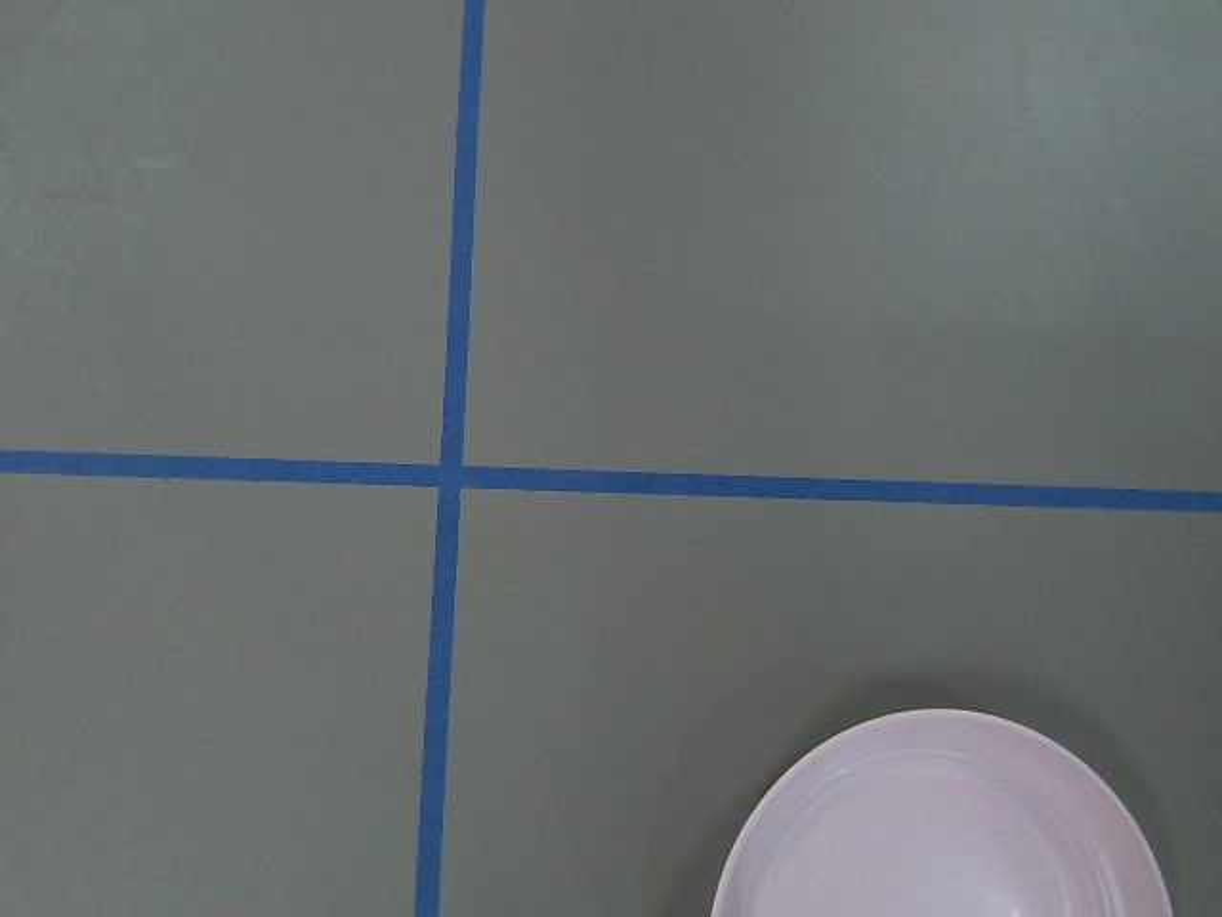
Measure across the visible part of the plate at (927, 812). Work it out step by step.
Actual size: about 16.3 cm
Edges: (753, 813), (1129, 813)
Apparent size = 1129 - 753 = 376 px
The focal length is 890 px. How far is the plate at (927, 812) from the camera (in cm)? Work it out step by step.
Distance from the camera = focal length * actual size / apparent size = 890 * 16.3 / 376 = 38.6 cm
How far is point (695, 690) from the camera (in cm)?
39.8
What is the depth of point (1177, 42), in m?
0.467
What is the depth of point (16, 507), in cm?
38.8
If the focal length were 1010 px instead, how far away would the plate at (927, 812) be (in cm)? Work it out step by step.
Distance from the camera = focal length * actual size / apparent size = 1010 * 16.3 / 376 = 43.8 cm
